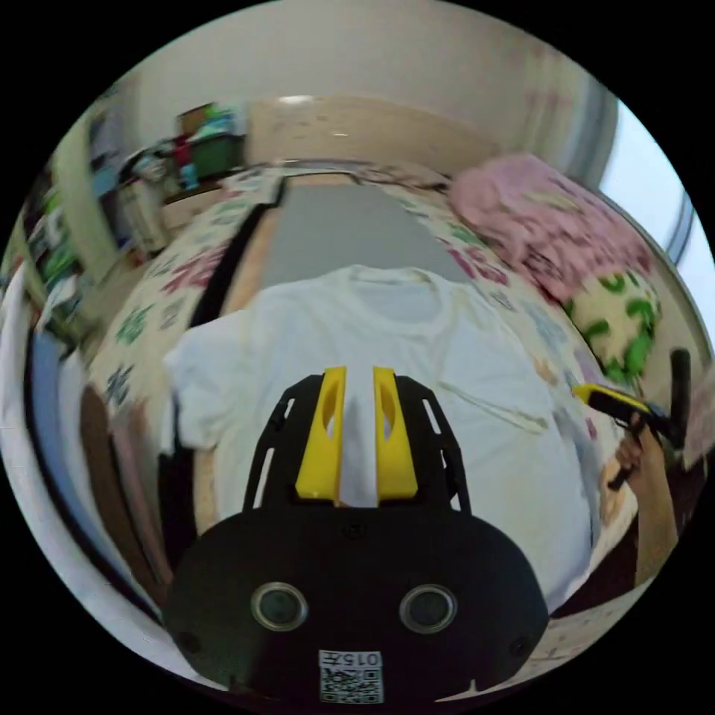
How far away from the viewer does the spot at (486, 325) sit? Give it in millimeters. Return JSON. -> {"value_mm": 399}
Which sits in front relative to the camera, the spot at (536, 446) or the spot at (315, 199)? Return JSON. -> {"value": "spot at (536, 446)"}
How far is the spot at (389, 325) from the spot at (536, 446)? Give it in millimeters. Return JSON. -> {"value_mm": 344}
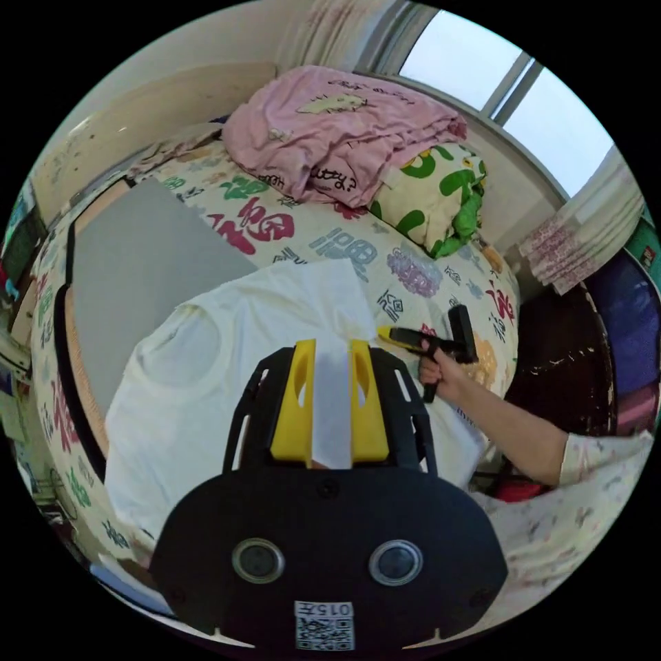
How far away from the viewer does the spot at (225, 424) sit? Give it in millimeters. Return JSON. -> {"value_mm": 297}
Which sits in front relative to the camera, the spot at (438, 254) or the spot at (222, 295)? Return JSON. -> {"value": "spot at (222, 295)"}
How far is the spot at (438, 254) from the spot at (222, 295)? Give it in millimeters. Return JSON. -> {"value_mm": 724}
